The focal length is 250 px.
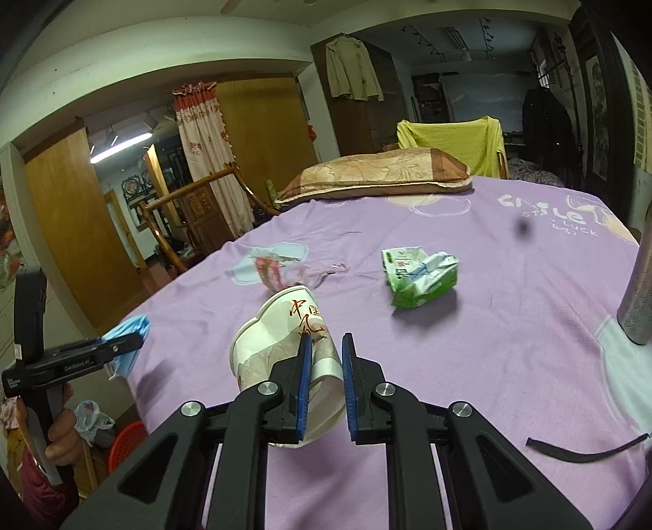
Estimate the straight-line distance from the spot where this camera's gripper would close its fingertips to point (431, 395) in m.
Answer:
0.11

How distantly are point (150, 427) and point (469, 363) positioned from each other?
0.34 metres

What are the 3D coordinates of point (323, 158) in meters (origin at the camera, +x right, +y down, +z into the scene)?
(-0.053, -1.337, 2.600)

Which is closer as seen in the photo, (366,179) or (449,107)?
(366,179)

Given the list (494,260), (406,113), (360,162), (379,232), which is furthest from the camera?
(406,113)

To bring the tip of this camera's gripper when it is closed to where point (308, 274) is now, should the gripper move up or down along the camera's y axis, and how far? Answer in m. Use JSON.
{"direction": "up", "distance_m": 0.041}

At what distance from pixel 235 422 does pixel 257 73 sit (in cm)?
266.9

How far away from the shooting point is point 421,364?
205mm

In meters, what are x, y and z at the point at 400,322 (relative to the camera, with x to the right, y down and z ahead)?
(0.077, 0.048, 0.258)

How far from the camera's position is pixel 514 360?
17.1 cm

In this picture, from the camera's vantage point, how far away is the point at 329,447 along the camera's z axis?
0.524 feet

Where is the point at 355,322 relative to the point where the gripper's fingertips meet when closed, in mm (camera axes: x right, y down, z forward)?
(29, 13, 146)

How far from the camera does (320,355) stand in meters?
0.11

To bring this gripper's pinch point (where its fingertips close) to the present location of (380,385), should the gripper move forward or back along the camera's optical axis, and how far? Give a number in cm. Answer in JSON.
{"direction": "back", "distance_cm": 5.1}

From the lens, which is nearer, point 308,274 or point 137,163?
point 308,274

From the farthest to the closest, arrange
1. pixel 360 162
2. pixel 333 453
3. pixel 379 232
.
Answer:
pixel 360 162 > pixel 379 232 > pixel 333 453

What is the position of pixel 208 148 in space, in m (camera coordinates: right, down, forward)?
(-0.931, -1.008, 1.603)

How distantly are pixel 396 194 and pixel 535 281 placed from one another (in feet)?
1.55

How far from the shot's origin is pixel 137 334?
0.20 meters

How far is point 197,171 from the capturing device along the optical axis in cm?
159.0

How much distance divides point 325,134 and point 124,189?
3843mm

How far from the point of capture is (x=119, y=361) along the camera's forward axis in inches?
7.05

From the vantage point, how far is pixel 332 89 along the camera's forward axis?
1.93 metres

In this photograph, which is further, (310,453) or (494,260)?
(494,260)

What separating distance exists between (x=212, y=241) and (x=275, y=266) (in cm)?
94.4

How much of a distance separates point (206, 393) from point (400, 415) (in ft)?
0.78

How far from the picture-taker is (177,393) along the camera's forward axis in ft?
0.76
